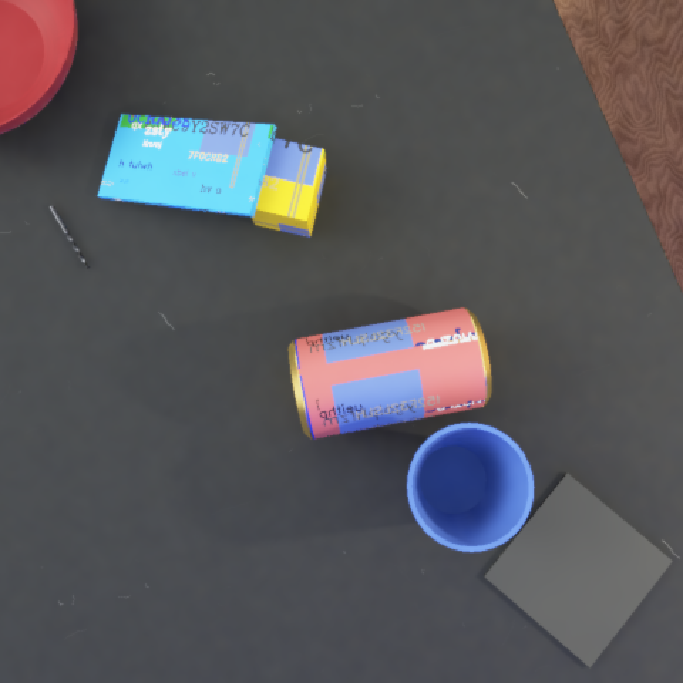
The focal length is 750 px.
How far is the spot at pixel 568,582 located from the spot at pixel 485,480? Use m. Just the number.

0.09

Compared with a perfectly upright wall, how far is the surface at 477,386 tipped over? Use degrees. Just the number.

51

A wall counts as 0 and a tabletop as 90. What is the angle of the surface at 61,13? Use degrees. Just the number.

50

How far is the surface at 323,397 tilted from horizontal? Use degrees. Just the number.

18

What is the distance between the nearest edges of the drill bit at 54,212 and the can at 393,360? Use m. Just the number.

0.16

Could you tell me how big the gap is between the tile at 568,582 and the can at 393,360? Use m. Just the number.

0.08

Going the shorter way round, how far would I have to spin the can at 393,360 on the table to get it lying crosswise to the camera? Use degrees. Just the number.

11

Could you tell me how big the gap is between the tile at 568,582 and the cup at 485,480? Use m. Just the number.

0.03

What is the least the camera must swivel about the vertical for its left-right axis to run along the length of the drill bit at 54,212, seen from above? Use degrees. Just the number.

58

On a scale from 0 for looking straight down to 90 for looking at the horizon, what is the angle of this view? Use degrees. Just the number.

7

